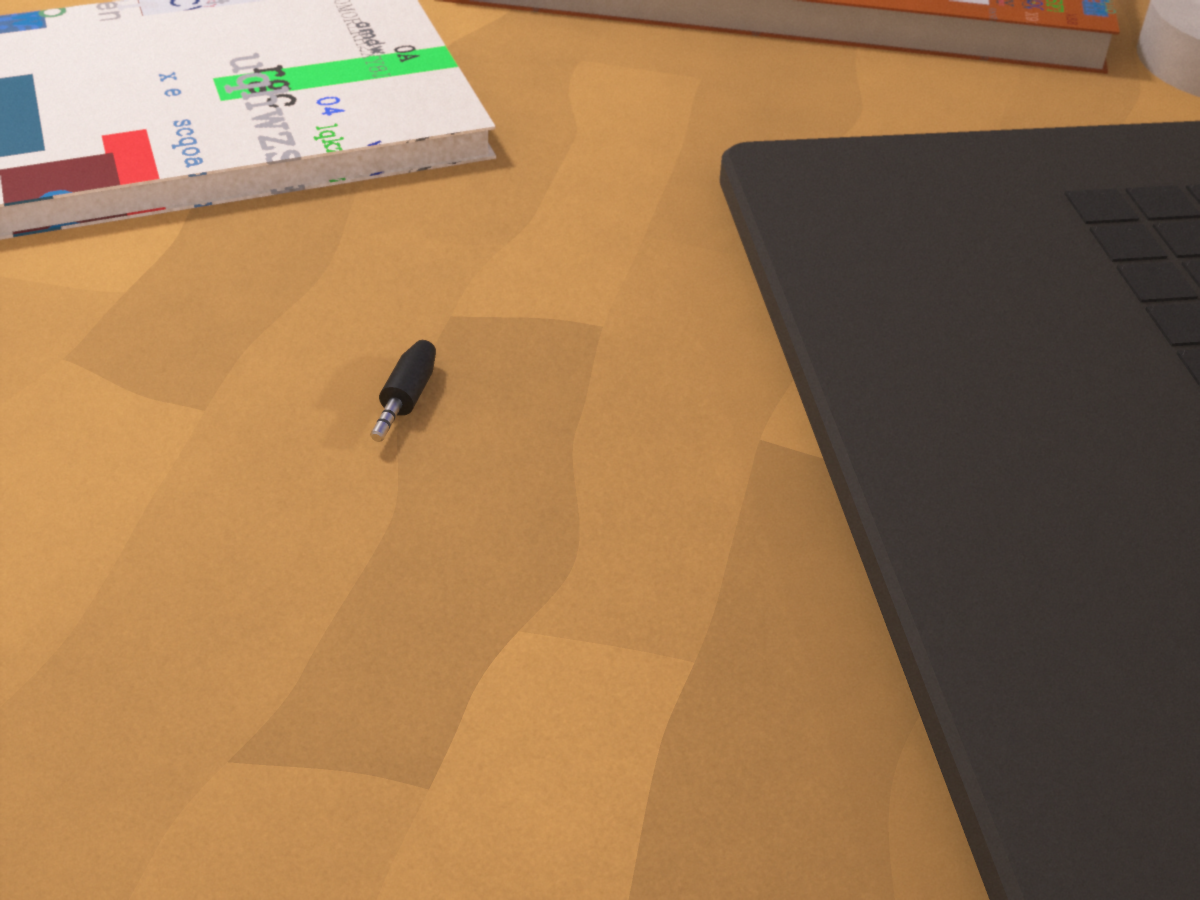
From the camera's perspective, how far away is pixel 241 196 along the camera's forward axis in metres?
0.427

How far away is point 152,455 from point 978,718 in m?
0.199

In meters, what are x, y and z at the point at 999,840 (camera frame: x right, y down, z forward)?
(0.072, 0.070, 0.257)

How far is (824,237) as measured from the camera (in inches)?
15.74

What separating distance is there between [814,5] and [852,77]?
0.108 feet

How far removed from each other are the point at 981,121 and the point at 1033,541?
0.689ft

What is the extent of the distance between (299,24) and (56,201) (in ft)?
0.399

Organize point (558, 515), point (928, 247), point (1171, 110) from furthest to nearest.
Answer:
point (1171, 110) → point (928, 247) → point (558, 515)

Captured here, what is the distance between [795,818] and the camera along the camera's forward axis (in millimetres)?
273

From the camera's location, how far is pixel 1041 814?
0.261m

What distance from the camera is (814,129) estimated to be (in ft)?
1.537

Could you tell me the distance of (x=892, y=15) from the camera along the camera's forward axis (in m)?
0.505

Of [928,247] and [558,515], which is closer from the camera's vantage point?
[558,515]

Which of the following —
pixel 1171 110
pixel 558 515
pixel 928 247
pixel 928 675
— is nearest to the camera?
pixel 928 675

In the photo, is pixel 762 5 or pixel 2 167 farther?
pixel 762 5

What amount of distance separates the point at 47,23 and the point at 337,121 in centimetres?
12.2

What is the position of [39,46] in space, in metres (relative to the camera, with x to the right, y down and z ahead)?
(-0.185, -0.133, 0.472)

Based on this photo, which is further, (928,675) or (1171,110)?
(1171,110)

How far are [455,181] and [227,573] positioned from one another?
16.9 cm

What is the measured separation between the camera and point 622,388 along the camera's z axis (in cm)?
36.7

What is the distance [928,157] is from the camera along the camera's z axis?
1.423 feet

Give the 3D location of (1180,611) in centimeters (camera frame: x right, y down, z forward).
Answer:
(12.1, 3.4, 29.9)

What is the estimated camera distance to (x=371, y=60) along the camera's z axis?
18.55 inches
